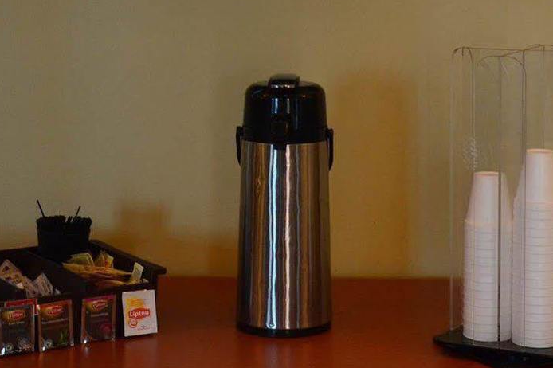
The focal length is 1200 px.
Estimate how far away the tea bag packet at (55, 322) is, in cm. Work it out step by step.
Opposite edges: (55, 299), (55, 349)
True span ~ 7.7 cm
Span in pixels = 349 - 299 = 50 px
Distance from the camera = focal length * true span / span in pixels = 1200 * 7.7 / 50 = 184.8 cm
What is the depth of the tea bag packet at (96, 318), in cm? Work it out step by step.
Opposite edges: (98, 294), (98, 342)
True span ~ 7.4 cm
Span in pixels = 342 - 294 = 48 px
Distance from the camera = focal length * true span / span in pixels = 1200 * 7.4 / 48 = 185.0 cm
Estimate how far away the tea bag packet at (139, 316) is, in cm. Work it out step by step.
Opposite edges: (139, 289), (139, 336)
True span ~ 7.5 cm
Span in pixels = 336 - 289 = 47 px
Distance from the camera = focal length * true span / span in pixels = 1200 * 7.5 / 47 = 191.5 cm
